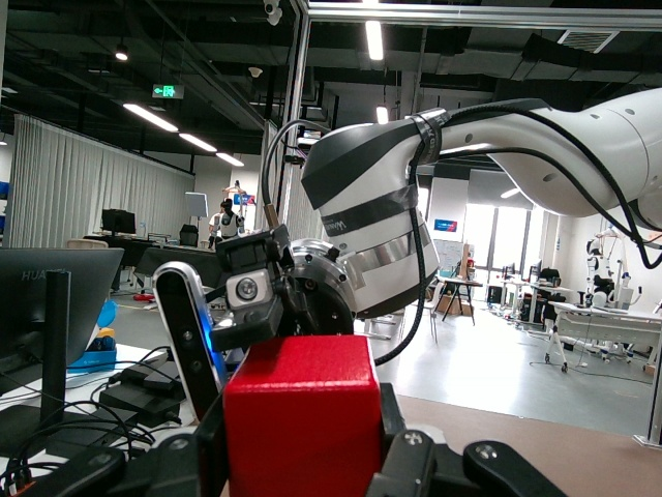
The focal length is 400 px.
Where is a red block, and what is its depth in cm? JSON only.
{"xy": [302, 404], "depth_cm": 11.9}
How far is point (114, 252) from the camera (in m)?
1.074
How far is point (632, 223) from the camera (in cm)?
42.5
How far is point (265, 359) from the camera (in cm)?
14.3
